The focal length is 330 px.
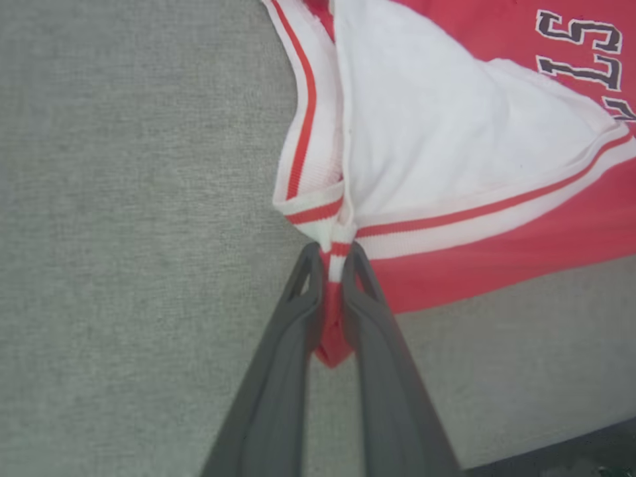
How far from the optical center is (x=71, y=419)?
0.141 m

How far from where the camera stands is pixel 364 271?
0.090 meters

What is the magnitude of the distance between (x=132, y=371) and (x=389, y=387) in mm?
127

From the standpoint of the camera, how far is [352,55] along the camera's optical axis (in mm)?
144

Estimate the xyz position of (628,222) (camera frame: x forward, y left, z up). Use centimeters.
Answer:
(15.1, -16.0, 0.8)

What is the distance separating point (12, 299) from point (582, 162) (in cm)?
26.8

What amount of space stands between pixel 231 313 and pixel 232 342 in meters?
0.013

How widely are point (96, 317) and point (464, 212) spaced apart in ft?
0.540

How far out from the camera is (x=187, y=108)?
156mm

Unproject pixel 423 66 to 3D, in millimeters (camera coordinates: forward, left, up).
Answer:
(147, -49, 81)

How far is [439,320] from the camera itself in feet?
0.507

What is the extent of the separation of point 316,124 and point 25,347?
155mm

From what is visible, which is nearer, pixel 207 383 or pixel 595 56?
pixel 207 383

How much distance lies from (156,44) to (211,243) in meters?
0.104

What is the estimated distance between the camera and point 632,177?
0.158 metres

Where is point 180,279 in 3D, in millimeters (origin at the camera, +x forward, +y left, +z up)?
(148, 59, -18)

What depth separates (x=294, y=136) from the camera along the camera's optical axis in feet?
0.487

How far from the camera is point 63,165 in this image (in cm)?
15.0

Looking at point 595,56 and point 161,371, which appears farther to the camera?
point 595,56

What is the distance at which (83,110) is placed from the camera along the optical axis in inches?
6.07

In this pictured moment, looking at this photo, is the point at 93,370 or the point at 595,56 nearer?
the point at 93,370
